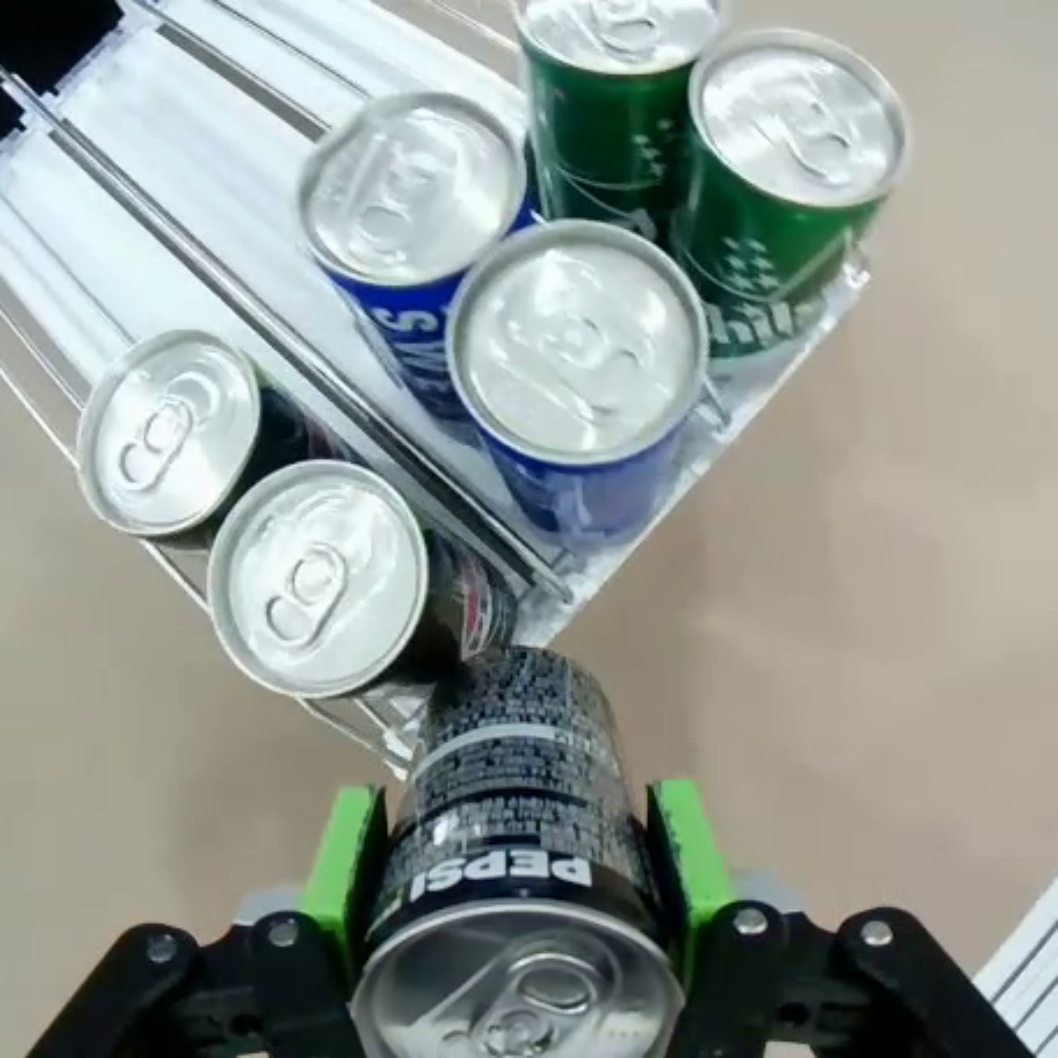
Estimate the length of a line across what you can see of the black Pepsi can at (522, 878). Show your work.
Actual size ~ 4.0 cm
Edges: (381, 878), (653, 878)
Apparent size = 653 - 381 = 272 px
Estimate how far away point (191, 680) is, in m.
0.307
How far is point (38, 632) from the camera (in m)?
0.315
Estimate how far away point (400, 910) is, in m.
0.106
